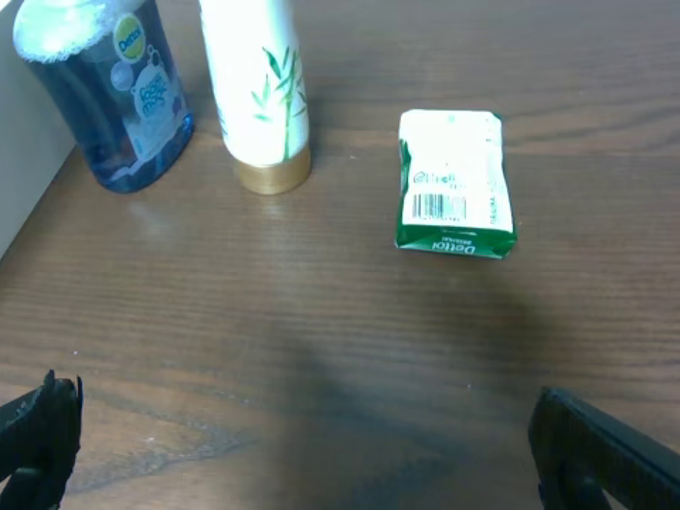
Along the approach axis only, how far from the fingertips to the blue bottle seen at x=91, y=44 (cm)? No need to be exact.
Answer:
16
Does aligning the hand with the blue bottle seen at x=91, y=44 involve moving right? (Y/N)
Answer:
N
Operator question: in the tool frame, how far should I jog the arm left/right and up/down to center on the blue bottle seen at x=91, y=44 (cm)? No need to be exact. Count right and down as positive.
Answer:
-10, -7
